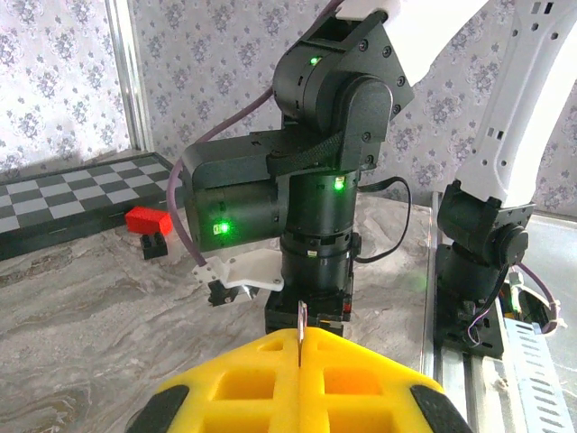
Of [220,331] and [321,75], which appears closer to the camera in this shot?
[321,75]

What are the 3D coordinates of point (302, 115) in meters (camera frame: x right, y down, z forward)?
(0.006, -0.064, 0.222)

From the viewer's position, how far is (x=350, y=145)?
0.213 metres

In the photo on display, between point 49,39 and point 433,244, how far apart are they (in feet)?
2.609

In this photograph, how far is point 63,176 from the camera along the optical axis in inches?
23.84

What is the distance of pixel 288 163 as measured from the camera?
0.215 metres

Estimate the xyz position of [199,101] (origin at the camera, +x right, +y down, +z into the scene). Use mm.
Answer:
(-220, -273, 832)

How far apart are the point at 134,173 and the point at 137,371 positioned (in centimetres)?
39.7

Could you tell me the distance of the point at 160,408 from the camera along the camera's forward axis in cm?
5.8

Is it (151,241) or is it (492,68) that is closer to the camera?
(151,241)

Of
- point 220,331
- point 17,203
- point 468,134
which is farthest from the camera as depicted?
point 468,134

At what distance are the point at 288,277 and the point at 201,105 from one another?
2.197 feet

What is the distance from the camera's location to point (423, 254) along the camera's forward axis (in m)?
0.531

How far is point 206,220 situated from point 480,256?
0.308 meters

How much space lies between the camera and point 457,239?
0.397 m

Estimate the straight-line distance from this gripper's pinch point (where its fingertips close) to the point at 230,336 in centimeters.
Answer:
30.8

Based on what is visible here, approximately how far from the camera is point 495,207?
1.149 ft

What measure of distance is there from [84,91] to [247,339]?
68.6 centimetres

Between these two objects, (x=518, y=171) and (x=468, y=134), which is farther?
(x=468, y=134)

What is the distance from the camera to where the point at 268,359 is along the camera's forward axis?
0.241 feet

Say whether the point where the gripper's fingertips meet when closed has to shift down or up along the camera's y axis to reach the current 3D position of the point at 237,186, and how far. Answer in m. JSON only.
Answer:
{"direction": "up", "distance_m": 0.054}

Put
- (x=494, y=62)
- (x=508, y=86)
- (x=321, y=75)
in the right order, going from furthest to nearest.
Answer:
(x=494, y=62)
(x=508, y=86)
(x=321, y=75)

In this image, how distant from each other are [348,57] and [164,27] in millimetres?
740

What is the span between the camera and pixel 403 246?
547 millimetres

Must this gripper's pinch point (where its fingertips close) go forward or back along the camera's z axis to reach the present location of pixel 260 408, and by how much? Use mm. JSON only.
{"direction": "back", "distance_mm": 35}

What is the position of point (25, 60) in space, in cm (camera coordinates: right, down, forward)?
(-48.8, -28.5, 63.9)

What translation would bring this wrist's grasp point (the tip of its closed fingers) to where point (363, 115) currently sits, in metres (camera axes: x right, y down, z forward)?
(0.040, -0.094, 0.113)
